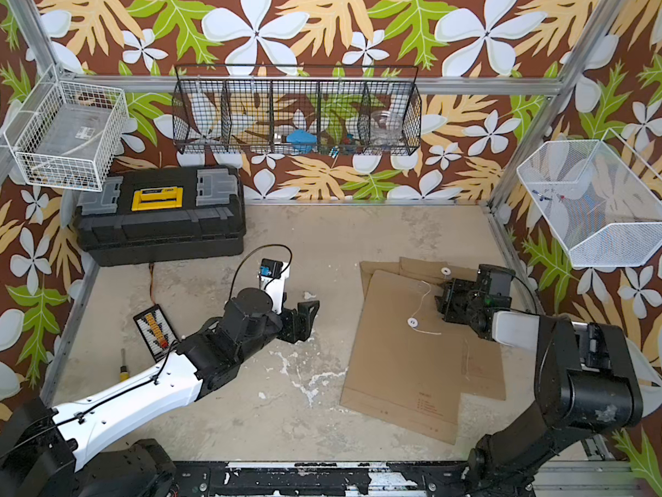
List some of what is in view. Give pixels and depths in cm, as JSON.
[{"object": "brown kraft file bag", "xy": [406, 367], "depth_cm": 91.4}, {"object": "white closure string", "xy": [413, 322], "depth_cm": 96.5}, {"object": "white mesh basket", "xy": [579, 185], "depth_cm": 90.5}, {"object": "black toolbox yellow latch", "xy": [156, 214], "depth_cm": 97.7}]
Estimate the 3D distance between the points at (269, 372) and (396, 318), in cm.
33.5
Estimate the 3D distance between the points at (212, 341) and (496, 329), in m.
0.49
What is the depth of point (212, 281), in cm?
105.6
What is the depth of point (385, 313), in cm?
98.6
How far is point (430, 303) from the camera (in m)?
1.00
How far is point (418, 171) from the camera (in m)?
1.19
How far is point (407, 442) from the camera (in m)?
0.81
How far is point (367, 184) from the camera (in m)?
1.23
